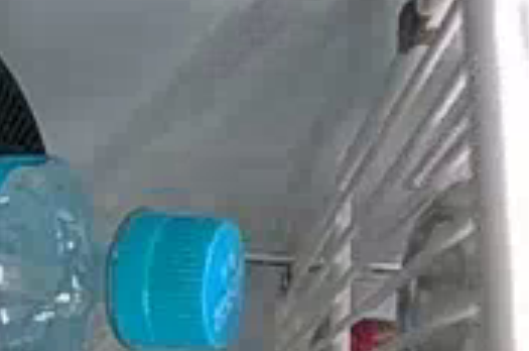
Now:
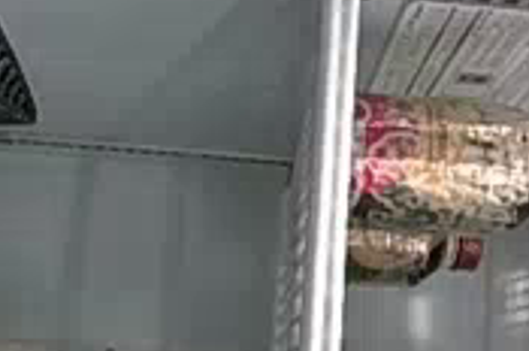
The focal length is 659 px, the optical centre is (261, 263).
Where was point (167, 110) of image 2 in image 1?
[115, 196]
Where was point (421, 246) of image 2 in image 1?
out of view
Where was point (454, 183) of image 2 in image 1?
out of view
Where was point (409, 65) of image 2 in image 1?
hidden
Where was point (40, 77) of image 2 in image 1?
out of view
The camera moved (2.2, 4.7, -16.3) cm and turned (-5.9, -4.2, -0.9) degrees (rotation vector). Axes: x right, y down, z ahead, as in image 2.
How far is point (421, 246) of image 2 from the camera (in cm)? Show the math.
Same point in image 1: out of view, so can't triangulate
Depth by eye ~ 44.7 cm
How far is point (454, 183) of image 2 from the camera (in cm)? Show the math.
Same point in image 1: out of view, so can't triangulate
Depth by eye ~ 29.4 cm
